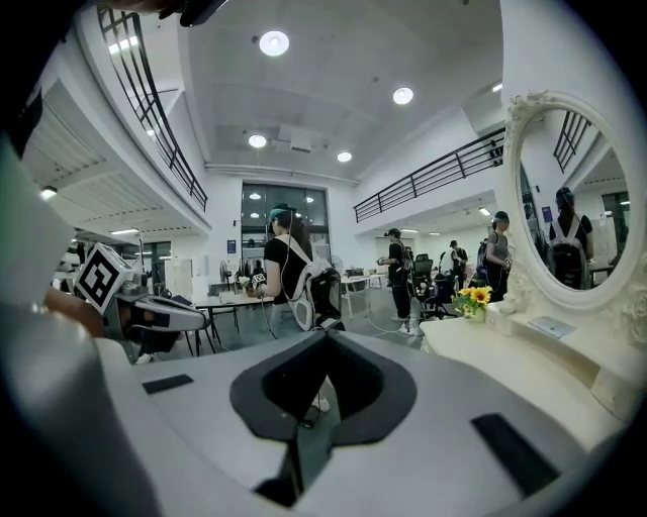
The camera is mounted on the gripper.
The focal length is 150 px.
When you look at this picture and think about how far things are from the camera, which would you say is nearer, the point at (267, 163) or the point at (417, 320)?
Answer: the point at (417, 320)
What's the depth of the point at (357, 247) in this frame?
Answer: 662 centimeters
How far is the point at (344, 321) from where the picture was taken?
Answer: 278 centimeters
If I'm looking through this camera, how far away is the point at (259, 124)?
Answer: 358 centimeters
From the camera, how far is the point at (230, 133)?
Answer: 359 centimeters
